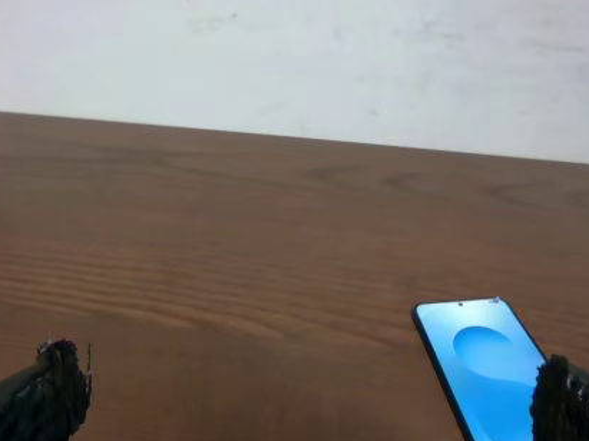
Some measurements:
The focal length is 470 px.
Input: how far away is the point at 449,305 from the camera in this shot
Output: approx. 34.2 cm
Input: Distance of the point at 393,145 relative to the point at 366,9?
Output: approx. 16.9 cm
Input: does the camera sit more than 95 cm from the point at 526,113
True or false?
Output: false
Input: the point at 542,249 further than 86 cm from cam
True or false?
Output: false
Input: How far does the point at 542,249 sit from the point at 526,113?
Output: approx. 22.2 cm
Input: Distance of the point at 393,145 from the lens?
Output: approx. 60.4 cm
